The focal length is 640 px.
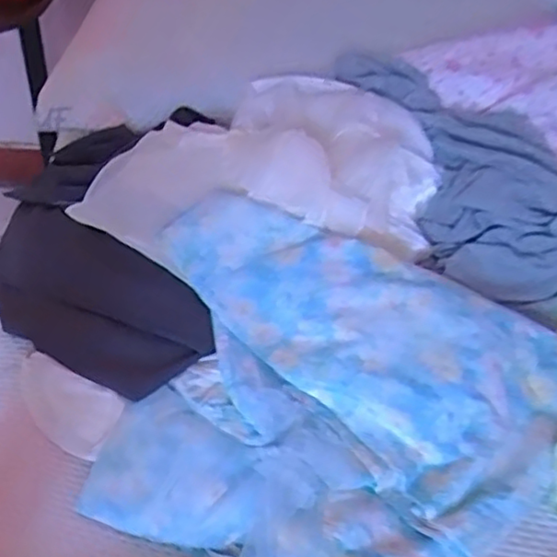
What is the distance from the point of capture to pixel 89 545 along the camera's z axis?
52.0 centimetres

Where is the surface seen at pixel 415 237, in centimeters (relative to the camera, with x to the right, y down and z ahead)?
(13.6, -3.6, 74.6)

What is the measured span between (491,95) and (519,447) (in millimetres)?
421

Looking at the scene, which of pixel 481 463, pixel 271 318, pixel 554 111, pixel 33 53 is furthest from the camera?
pixel 33 53

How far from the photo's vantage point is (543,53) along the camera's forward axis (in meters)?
0.856

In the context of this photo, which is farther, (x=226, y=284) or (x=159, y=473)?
(x=226, y=284)

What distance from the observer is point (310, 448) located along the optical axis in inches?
22.78

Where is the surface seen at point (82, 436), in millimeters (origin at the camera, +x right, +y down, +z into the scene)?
(-190, 153, 590)

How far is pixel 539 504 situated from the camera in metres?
0.597

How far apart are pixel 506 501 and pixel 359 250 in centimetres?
26.0

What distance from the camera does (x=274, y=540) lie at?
0.526 m

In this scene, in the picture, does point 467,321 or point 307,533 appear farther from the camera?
point 467,321

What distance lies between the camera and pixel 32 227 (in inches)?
31.01

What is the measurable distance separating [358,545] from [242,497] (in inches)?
4.10

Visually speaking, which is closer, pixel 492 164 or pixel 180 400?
pixel 180 400

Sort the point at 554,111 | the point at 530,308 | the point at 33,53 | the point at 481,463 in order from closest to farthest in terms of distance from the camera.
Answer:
the point at 481,463, the point at 530,308, the point at 554,111, the point at 33,53

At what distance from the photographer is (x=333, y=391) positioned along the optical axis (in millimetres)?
614

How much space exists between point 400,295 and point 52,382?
0.355 meters

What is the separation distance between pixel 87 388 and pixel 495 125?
522 millimetres

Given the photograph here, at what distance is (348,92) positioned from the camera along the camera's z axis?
830 mm

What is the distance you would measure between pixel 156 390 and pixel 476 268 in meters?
0.356

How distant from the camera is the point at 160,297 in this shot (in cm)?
68.4

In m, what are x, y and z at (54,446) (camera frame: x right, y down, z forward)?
(-0.217, 0.163, 0.585)
